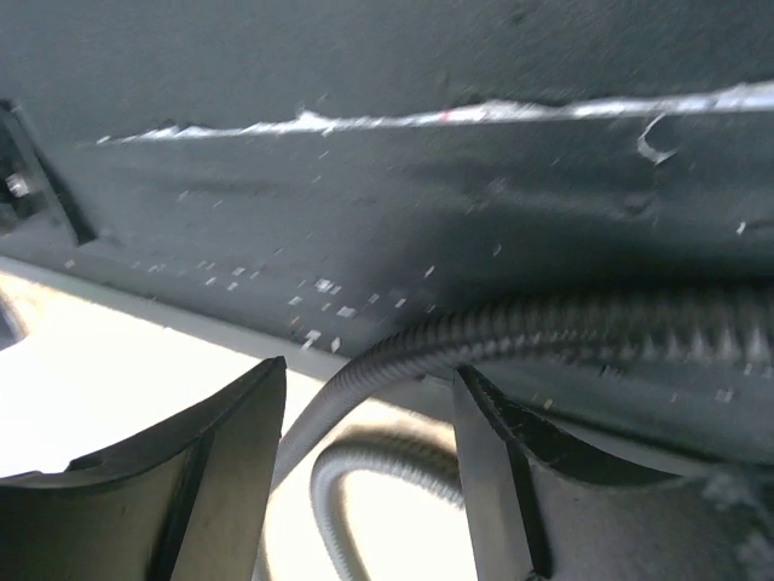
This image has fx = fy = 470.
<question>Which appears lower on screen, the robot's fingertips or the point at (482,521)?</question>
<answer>the point at (482,521)</answer>
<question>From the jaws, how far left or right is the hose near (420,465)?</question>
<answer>right by 0.7 inches</answer>
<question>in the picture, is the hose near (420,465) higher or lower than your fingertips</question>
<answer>lower</answer>
